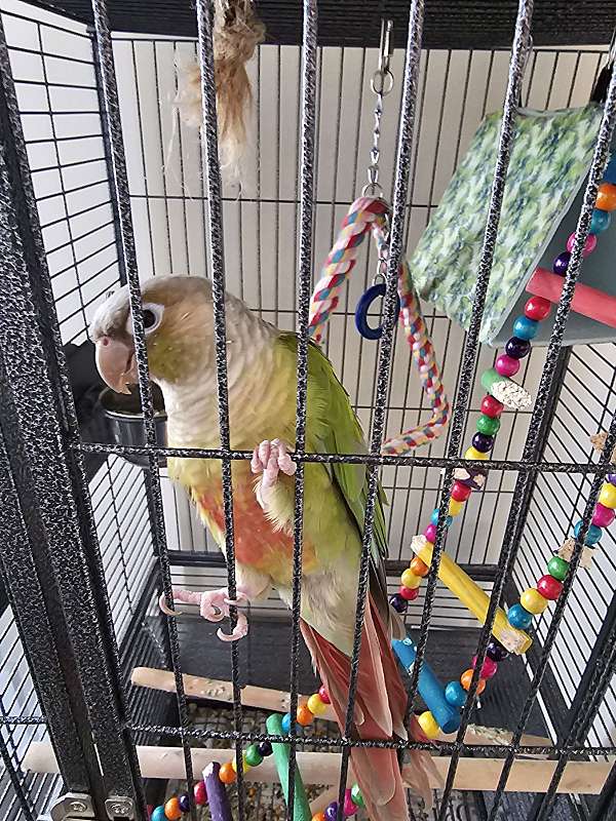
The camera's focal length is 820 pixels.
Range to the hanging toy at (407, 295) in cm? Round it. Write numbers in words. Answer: Forty-five centimetres.
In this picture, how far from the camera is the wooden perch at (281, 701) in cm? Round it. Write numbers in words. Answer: Fifty-six centimetres.
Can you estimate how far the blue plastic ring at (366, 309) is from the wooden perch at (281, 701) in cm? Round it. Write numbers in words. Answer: Twenty-eight centimetres.
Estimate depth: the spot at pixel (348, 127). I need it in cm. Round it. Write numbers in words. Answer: Fifty-seven centimetres.
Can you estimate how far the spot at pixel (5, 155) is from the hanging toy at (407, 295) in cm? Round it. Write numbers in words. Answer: Twenty-four centimetres.
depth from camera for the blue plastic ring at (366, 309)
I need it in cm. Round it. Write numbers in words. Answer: Forty-five centimetres.
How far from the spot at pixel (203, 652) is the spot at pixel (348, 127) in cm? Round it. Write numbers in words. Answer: Forty-two centimetres.
